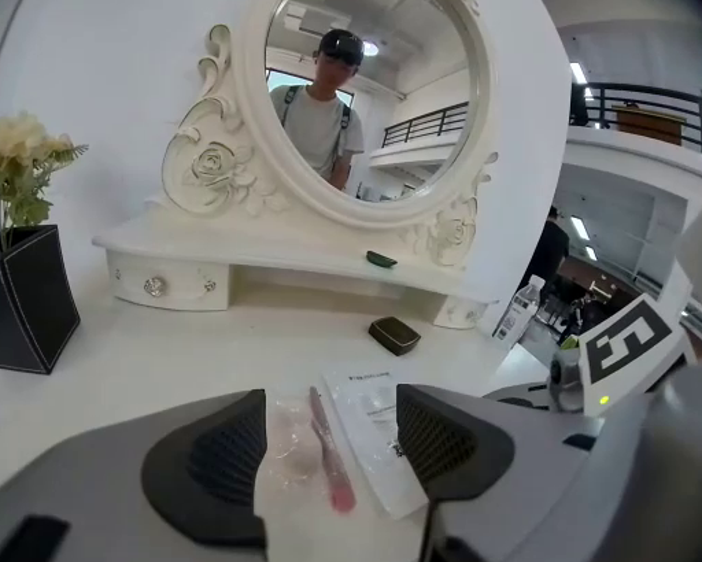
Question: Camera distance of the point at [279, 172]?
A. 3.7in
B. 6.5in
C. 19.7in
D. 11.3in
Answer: D

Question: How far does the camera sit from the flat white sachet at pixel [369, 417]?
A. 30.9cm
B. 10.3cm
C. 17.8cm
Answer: C

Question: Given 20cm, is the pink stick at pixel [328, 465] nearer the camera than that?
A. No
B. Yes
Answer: B

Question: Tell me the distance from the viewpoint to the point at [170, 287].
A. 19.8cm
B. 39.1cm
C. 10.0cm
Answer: A

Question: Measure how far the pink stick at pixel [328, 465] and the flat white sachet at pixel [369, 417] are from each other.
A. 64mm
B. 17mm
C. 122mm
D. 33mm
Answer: A

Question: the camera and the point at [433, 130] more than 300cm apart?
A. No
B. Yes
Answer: B

